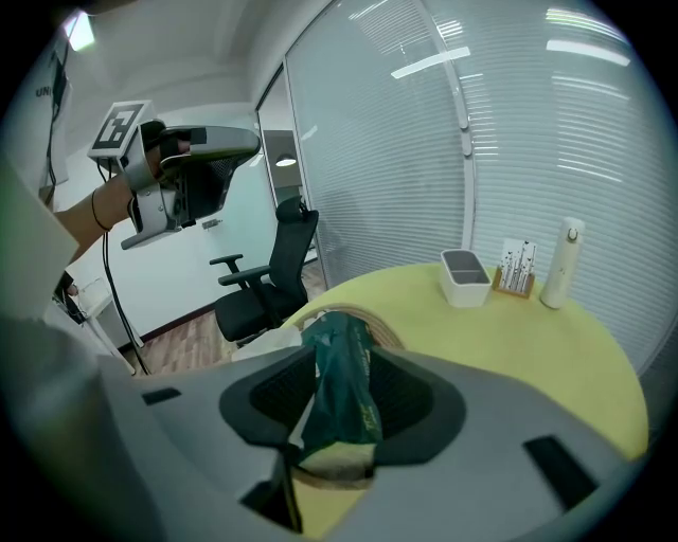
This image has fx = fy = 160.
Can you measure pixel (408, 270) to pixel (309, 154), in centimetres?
99.4
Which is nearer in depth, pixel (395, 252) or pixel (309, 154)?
pixel (395, 252)
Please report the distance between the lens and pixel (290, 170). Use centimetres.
229.5
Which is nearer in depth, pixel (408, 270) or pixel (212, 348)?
pixel (408, 270)
